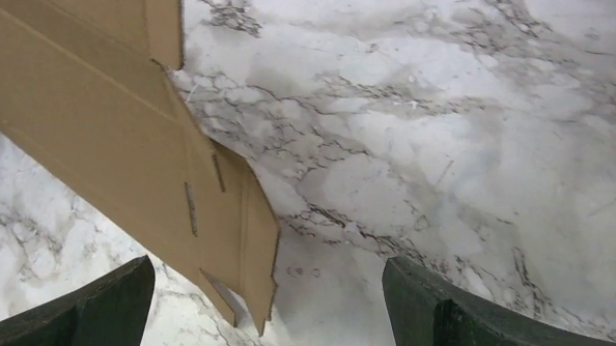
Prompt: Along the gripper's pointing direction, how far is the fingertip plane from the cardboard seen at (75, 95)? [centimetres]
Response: roughly 10.4 centimetres

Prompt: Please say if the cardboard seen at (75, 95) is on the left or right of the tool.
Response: left

